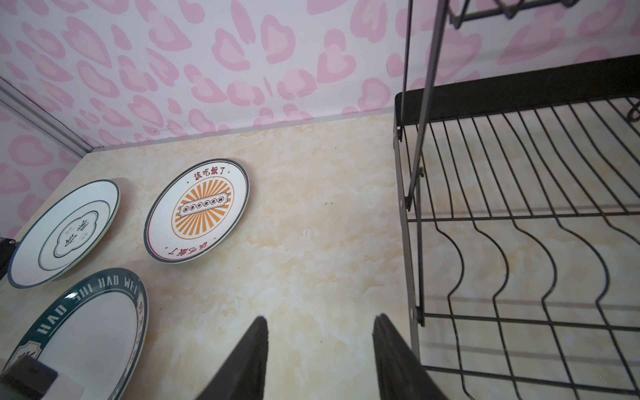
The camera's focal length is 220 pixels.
Identify the one closer to the camera: the spot at pixel x=524, y=227 or the spot at pixel x=126, y=245. -> the spot at pixel x=524, y=227
How much distance separates the camera from the spot at pixel x=90, y=298? -> 31.6 cm
Find the depth of the spot at pixel x=517, y=264. -> 21.8 cm
What's the depth to the spot at pixel x=510, y=346? -> 18.7 cm
distance the spot at pixel x=517, y=264 and the spot at pixel x=90, y=298 -> 53.2 cm
Check whether the spot at pixel x=491, y=314 lies at a greater depth than the spot at pixel x=97, y=232. -> no
